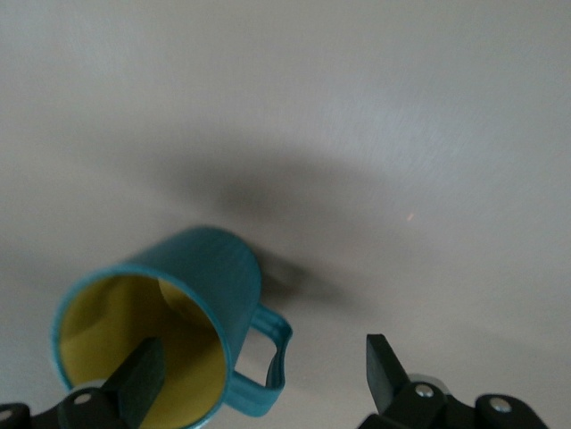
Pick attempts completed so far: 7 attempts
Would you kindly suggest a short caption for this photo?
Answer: Blue mug near a black gripper
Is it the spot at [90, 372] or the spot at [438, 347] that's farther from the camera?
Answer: spot at [438, 347]
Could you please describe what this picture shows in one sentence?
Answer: A blue mug with a yellow interior lies tipped over on a plain pale surface, with the black fingers of a gripper visible along the bottom edge.
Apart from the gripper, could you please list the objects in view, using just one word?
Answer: Mug
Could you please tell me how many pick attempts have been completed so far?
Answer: 7 attempts
